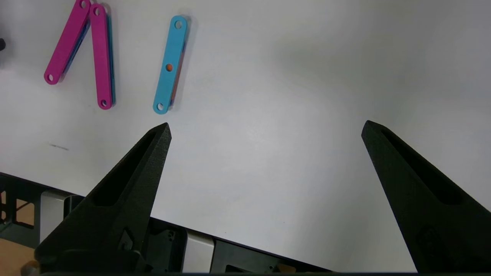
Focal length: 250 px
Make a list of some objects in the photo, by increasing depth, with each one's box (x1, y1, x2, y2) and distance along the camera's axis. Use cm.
- blue plastic strip: [153, 16, 188, 114]; 29.4 cm
- magenta plastic strip: [90, 4, 113, 110]; 30.9 cm
- magenta plastic strip: [44, 0, 91, 85]; 31.1 cm

